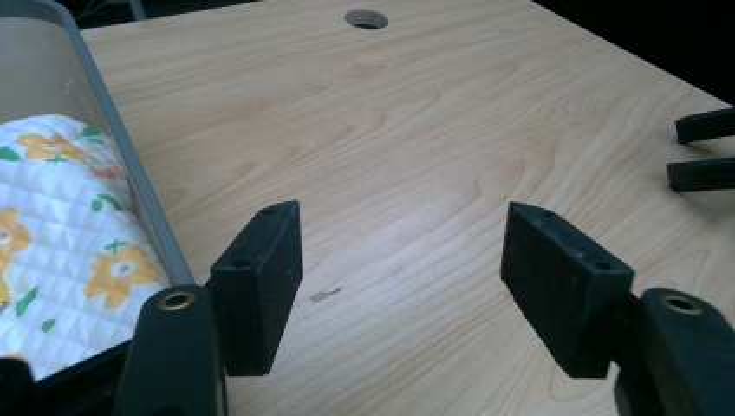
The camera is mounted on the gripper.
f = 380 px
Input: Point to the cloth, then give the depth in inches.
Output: (66,231), 6.7 inches
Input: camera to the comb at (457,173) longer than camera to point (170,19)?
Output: This image doesn't seem to have a comb in it.
